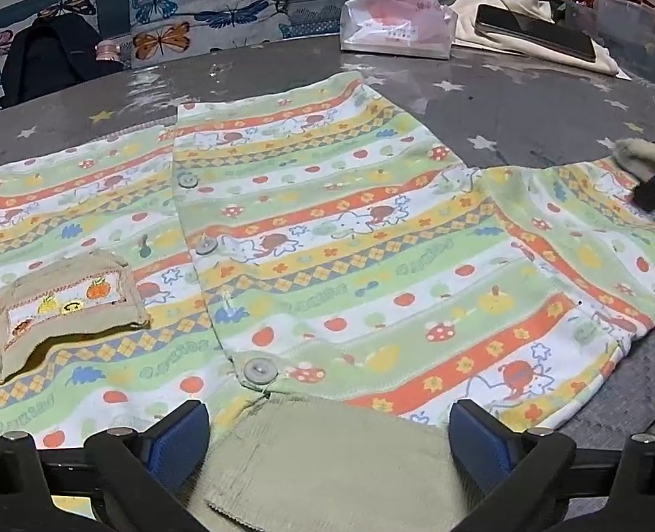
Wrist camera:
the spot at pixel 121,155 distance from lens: 33 cm
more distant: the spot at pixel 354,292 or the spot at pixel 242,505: The spot at pixel 354,292
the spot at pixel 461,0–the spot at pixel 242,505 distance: 68 cm
